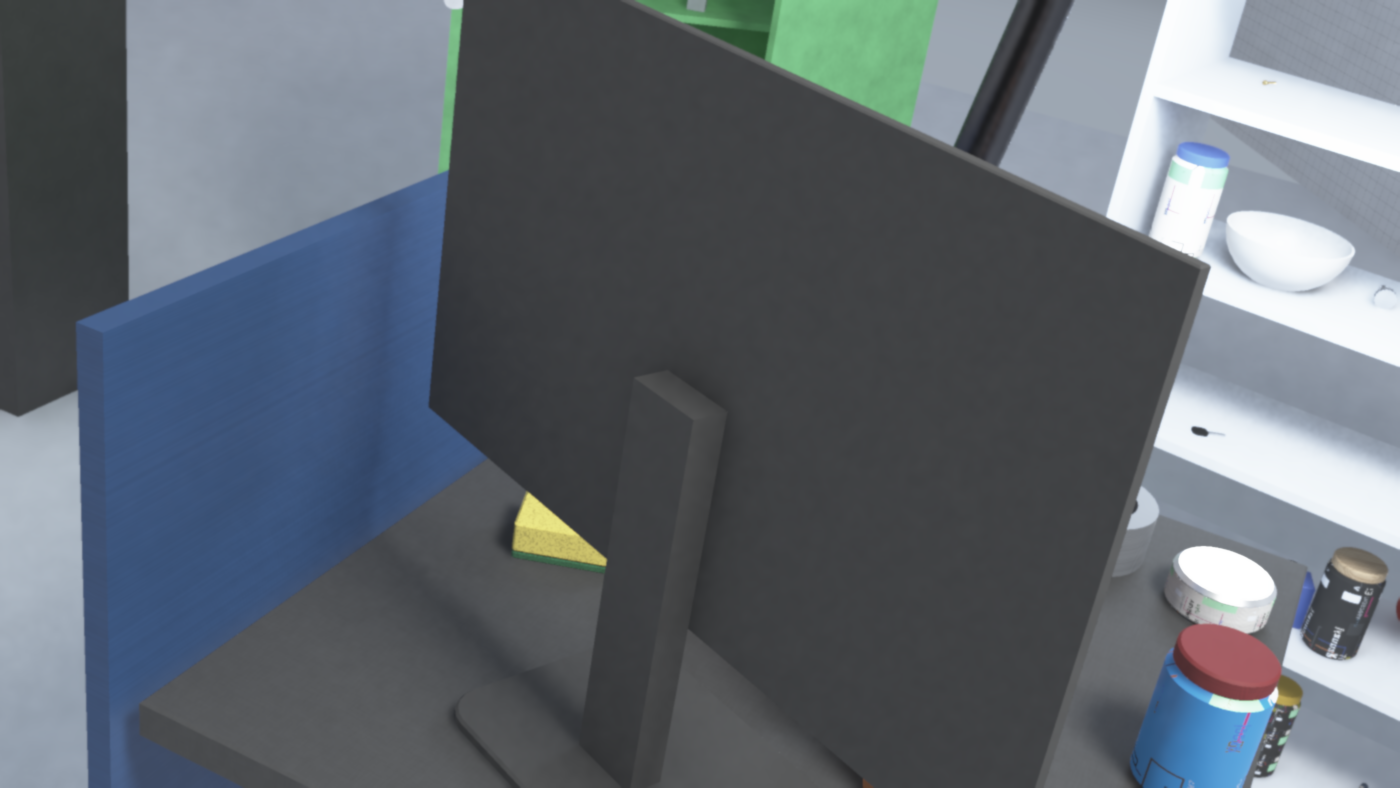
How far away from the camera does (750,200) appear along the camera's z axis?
851 mm

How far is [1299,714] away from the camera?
253.9 cm

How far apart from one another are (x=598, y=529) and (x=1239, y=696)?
0.432 m

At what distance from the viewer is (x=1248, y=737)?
105.2 centimetres

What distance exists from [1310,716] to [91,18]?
2.284 meters

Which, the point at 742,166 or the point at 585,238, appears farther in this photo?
the point at 585,238

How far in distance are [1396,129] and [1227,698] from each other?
51.91 inches

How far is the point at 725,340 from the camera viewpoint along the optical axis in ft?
2.913

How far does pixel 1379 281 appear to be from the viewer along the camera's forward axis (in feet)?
7.465

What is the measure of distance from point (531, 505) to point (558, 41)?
0.419 m

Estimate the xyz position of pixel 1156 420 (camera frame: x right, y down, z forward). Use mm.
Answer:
(196, 11, 681)

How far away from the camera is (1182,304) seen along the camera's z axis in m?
0.657

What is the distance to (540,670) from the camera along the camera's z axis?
109.9cm

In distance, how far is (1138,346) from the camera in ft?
2.223

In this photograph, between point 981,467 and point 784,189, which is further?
point 784,189

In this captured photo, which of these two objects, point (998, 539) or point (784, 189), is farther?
point (784, 189)

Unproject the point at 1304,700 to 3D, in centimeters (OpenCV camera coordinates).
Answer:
(99.1, 50.2, 260.6)
